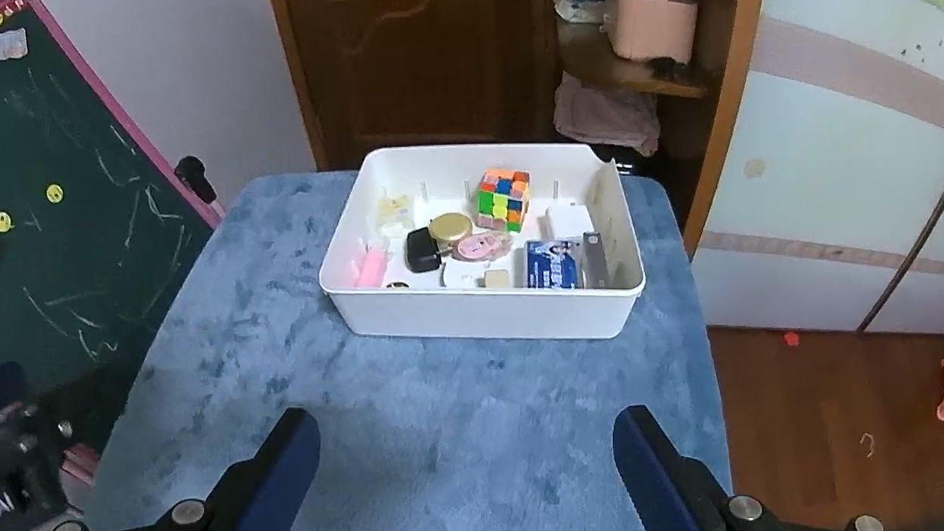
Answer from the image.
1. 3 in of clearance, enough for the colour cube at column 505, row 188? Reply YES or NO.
YES
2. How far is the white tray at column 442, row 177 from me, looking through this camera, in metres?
About 0.60 m.
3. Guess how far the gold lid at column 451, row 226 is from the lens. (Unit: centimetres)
It's about 58 cm away.
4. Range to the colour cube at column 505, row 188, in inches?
It's 22 in away.
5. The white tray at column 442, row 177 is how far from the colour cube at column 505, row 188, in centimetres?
Close to 10 cm.
